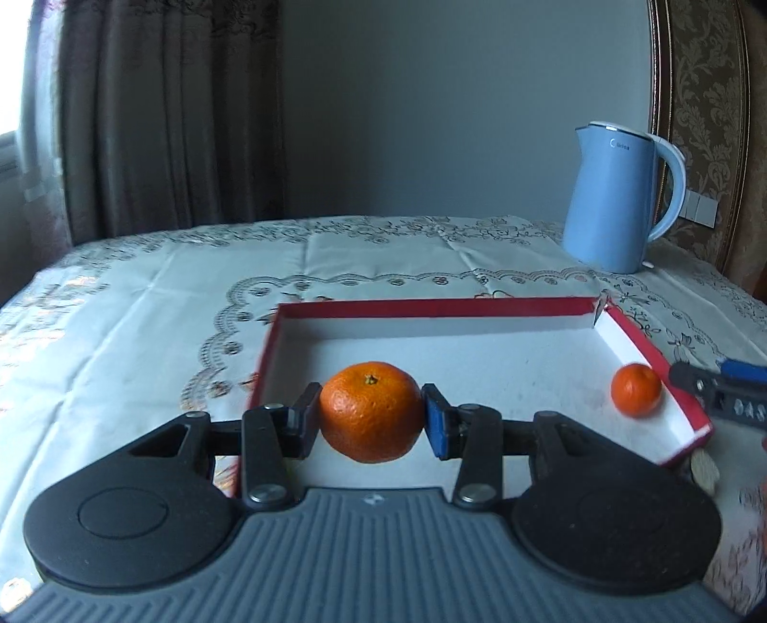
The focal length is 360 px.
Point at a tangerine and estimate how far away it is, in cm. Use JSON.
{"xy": [371, 405], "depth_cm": 12.3}
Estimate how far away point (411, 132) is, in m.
1.077
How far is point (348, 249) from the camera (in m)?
0.481
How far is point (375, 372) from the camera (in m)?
0.135
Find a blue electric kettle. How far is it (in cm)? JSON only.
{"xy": [608, 225], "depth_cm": 45.3}
